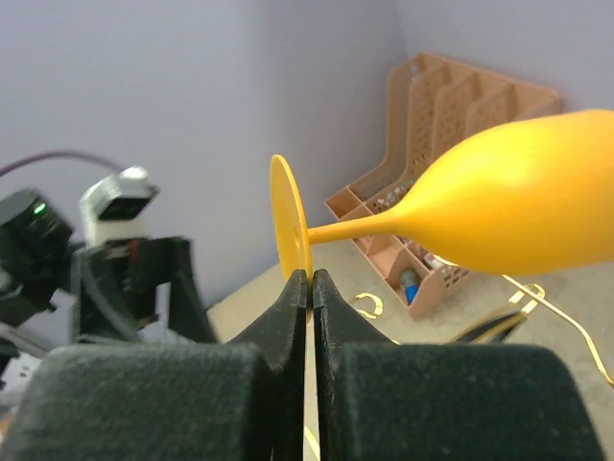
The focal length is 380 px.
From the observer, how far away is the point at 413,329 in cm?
67.0

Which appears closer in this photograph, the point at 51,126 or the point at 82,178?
the point at 51,126

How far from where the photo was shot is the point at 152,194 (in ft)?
1.183

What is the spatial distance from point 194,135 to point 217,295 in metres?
0.423

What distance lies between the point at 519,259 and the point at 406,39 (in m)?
0.752

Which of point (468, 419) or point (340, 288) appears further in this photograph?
point (340, 288)

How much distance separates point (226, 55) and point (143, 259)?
0.459 metres

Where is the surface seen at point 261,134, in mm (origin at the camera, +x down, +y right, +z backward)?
(-210, -109, -787)

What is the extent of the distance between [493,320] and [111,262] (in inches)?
14.18

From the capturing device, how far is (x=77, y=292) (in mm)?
325

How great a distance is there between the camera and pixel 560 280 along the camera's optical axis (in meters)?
0.619

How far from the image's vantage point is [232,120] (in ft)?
2.445

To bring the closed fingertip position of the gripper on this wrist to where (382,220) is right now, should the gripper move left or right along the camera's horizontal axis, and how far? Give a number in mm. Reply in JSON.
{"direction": "right", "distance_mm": 33}

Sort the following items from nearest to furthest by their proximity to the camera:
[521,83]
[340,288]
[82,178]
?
1. [521,83]
2. [82,178]
3. [340,288]

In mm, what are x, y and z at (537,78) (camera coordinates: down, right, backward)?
(-228, 325, -539)

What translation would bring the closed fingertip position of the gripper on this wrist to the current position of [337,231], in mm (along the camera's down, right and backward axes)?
(-17, 12, -19)

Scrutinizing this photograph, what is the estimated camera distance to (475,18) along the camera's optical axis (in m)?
0.580

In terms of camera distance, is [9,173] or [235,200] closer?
[9,173]

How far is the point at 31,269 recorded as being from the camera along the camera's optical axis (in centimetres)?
37.6

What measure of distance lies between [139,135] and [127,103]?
0.199ft

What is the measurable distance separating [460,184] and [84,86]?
2.190ft

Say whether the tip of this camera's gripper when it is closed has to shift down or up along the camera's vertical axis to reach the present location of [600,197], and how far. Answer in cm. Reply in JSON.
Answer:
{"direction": "up", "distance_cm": 3.2}

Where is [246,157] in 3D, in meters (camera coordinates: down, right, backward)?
(-0.165, -0.143, -0.800)

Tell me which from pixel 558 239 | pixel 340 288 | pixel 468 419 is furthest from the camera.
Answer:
pixel 340 288

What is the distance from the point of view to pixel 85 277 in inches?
12.62

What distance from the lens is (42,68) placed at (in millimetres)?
577

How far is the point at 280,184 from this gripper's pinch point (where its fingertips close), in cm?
4.3
